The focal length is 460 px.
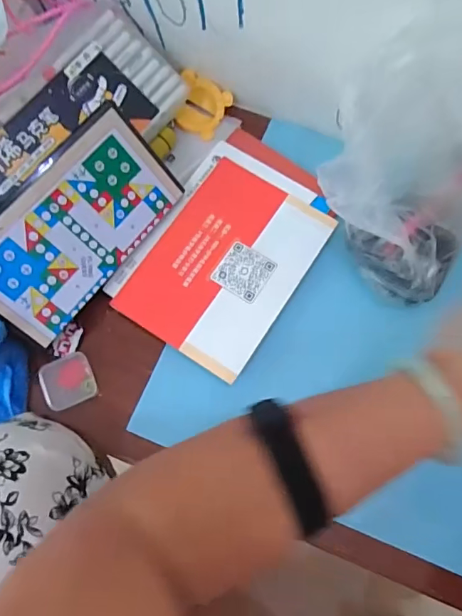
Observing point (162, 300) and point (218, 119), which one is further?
point (218, 119)

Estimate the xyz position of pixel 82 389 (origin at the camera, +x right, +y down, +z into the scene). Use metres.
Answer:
(-0.139, 0.076, 0.433)

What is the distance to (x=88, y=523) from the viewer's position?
0.722 ft

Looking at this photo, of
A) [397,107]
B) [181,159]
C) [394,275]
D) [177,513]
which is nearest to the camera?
[177,513]

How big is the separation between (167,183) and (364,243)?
0.20 m

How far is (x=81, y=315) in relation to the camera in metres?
0.46

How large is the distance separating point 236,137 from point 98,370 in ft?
0.95

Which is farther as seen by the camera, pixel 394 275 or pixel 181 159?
pixel 181 159

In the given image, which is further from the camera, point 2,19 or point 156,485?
point 2,19

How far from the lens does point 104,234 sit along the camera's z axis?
43.9 centimetres

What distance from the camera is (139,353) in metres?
0.46

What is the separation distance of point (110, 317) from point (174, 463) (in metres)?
0.25

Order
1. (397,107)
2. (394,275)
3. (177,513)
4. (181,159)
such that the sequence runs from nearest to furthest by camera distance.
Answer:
1. (177,513)
2. (397,107)
3. (394,275)
4. (181,159)

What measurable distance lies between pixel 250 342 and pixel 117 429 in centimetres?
15.2

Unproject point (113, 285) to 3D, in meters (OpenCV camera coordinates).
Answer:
(-0.116, -0.022, 0.453)

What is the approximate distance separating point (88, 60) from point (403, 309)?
15.42 inches

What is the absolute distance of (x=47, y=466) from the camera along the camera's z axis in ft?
1.17

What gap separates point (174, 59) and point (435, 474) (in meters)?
0.50

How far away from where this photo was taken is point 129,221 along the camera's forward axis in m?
0.45

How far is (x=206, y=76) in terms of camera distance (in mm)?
508

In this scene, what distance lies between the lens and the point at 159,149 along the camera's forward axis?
503 mm

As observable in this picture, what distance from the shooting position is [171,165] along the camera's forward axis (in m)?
0.51

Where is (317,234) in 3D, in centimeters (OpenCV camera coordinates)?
(8.8, -7.4, 46.6)
